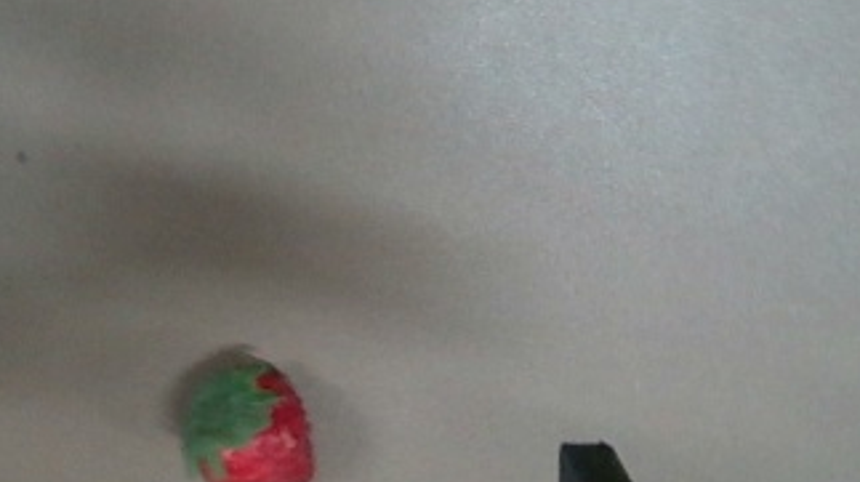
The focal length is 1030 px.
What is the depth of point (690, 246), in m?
0.266
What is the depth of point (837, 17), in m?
0.260
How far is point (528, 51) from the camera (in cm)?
26.2
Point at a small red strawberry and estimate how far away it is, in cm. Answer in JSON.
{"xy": [246, 419], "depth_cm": 24.8}
